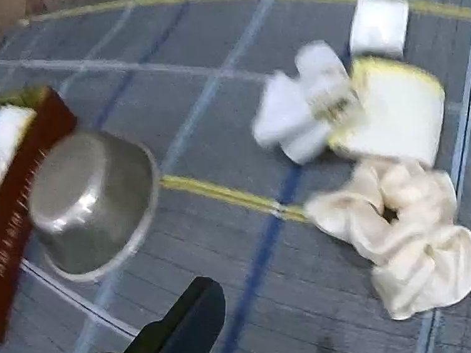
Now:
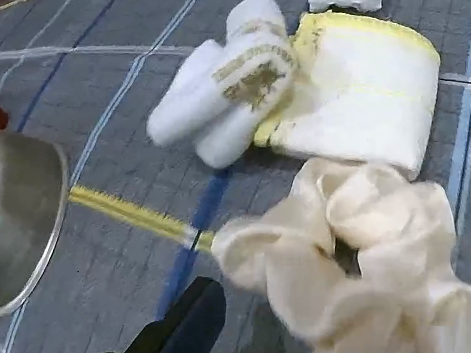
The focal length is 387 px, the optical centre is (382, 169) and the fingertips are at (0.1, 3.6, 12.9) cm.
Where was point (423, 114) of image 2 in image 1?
[435, 130]
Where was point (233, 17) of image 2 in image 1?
[303, 58]
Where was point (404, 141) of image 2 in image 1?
[423, 147]
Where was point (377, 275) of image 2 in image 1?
[413, 222]
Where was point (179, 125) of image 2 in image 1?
[276, 133]
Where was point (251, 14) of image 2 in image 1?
[323, 59]
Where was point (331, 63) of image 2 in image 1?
[374, 95]
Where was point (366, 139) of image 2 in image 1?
[399, 145]
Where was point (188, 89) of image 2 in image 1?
[282, 109]
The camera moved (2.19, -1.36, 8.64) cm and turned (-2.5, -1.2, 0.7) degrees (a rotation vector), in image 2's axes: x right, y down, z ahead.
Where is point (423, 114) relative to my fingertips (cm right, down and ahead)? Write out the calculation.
In image 1: (435, 130)
Lens distortion: small
Corrected for the turn = (435, 130) rotated by (2.5, 1.2, -0.7) degrees = (443, 112)
Disparity in x = 443 - 423 = 20 px
Pixels from centre = 443 - 382 = 61 px
Depth = (focal length * move right - pixels from centre * move ahead) / disparity = (387 * 2.19 - 61 * 8.64) / 20 = (847.53 - 527.04) / 20 = 320.49 / 20 = 16.0 cm
Right of the camera = (x - centre x) * depth / focal length = (423 - 382) * 16.0 / 387 = 1.7 cm
Down from the camera = (y - centre y) * depth / focal length = (114 - 169) * 16.0 / 387 = -2.3 cm
Offset = (right, down, depth) - fingertips = (1.7, -2.3, 16.0) - (0.1, 3.6, 12.9) = (1.6, -5.9, 3.1) cm
If I closed now, would that point be between the fingertips? no
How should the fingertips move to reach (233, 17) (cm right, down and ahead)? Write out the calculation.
In image 1: (303, 58)
Lens distortion: too large to triangulate
Depth ≈ 17.0 cm
Right of the camera ≈ -7.4 cm
Down from the camera ≈ -7.5 cm
Offset = (right, down, depth) - fingertips = (-7.4, -7.5, 17.0) - (0.1, 3.6, 12.9) = (-7.5, -11.1, 4.1) cm
If I closed now, would that point be between the fingertips? no
